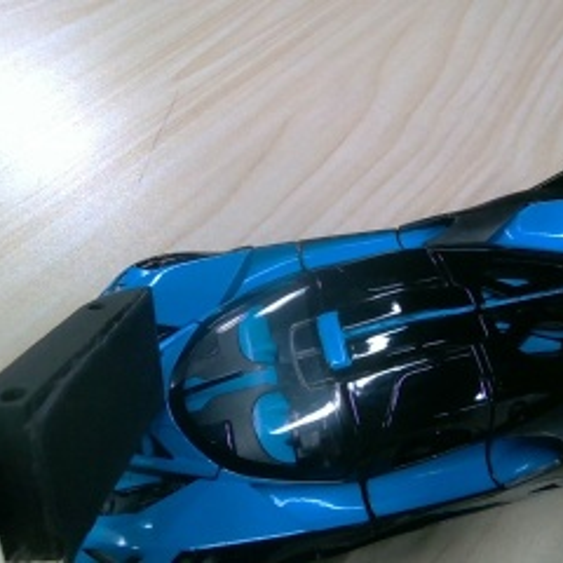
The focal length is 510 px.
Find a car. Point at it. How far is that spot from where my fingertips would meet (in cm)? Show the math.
Where the fingertips would meet: pixel (367, 315), depth ≈ 11.4 cm
Car: pixel (374, 355), depth ≈ 9.2 cm
Forward = object depth − fingertip depth = 9.2 − 11.4 = -2.2 cm
Right of the fingertips ≈ -0.1 cm
Down from the fingertips ≈ 0.6 cm
Total distance = √(forward² + right² + down²) = √((-2.2)² + (-0.1)² + 0.6²) = 2.3 cm
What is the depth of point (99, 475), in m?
0.070
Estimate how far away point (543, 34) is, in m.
0.215
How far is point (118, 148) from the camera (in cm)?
16.7
